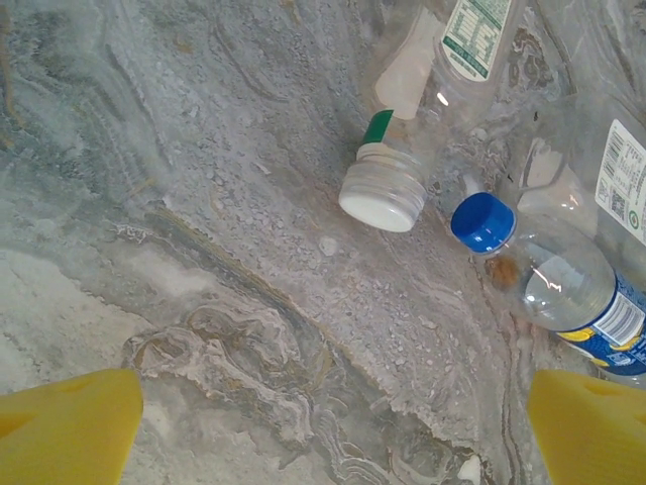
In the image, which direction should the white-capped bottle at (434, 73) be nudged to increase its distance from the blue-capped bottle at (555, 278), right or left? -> left
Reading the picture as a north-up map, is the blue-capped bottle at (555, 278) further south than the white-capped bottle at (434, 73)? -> yes
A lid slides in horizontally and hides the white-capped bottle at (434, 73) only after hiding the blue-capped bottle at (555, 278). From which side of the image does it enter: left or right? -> right
